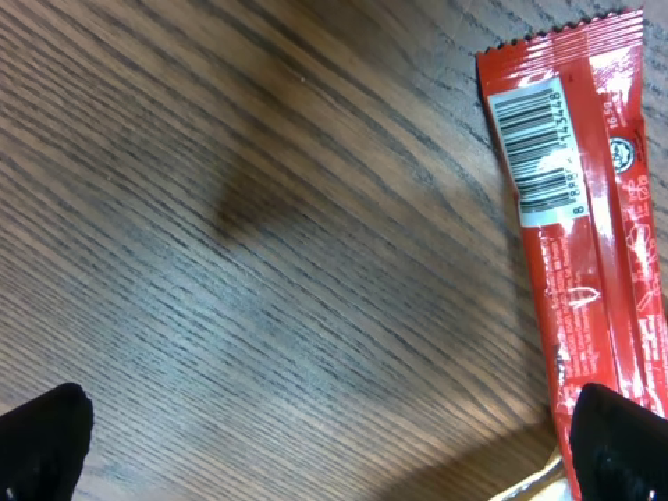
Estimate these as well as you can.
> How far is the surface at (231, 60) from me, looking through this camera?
11.0 centimetres
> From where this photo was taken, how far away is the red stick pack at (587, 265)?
11.5 centimetres
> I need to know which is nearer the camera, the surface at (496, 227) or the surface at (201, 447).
the surface at (496, 227)
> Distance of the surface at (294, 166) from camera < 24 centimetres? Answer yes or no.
yes
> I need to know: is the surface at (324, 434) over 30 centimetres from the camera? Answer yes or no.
no
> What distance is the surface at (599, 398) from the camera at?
8.4 centimetres
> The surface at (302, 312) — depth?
13.4 centimetres
